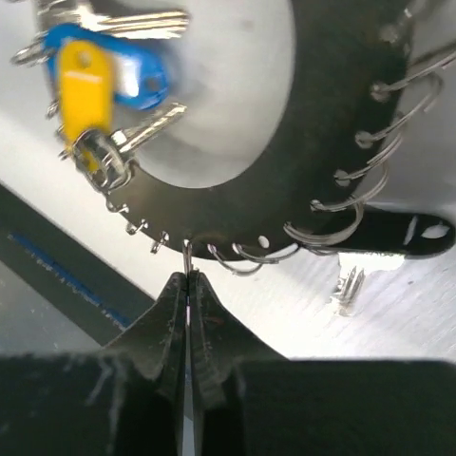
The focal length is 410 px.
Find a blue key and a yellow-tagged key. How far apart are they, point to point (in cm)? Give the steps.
Blue key: pixel (142, 81), depth ~ 13.9 cm
Yellow-tagged key: pixel (84, 81), depth ~ 13.9 cm
Offset in the image plane ~ 2.0 cm
Depth offset = 13.9 - 13.9 = 0.0 cm
Straight-line distance = sqrt(offset in the image plane**2 + depth offset**2) = sqrt(2.0**2 + 0.0**2) = 2.0 cm
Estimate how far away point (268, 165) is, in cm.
12.9
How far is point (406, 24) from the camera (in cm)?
9.5
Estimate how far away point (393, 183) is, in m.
0.12
